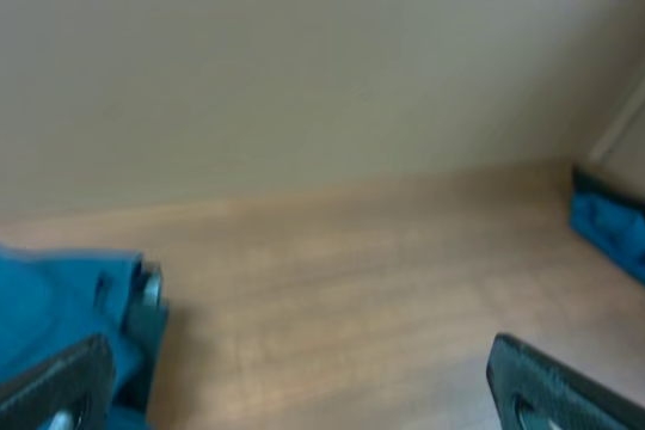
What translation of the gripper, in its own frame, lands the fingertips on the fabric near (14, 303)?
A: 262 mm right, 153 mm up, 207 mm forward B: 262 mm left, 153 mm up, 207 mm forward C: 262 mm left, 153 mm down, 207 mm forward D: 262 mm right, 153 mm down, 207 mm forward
C
